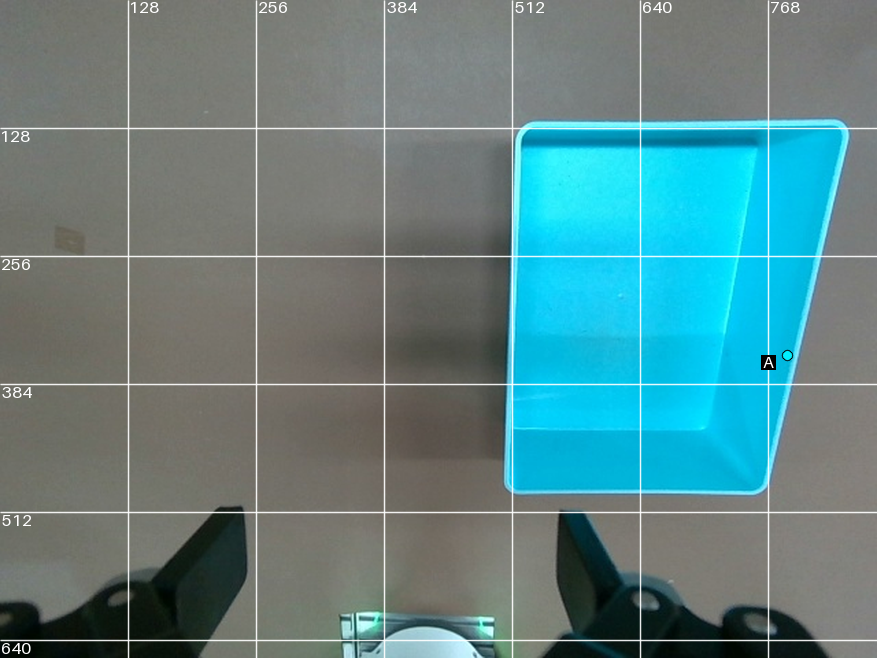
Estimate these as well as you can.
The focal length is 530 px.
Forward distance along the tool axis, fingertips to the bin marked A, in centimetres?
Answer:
Approximately 27.6 centimetres.
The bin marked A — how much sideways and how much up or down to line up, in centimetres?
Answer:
Right: 30.3 centimetres, then up: 0.7 centimetres.
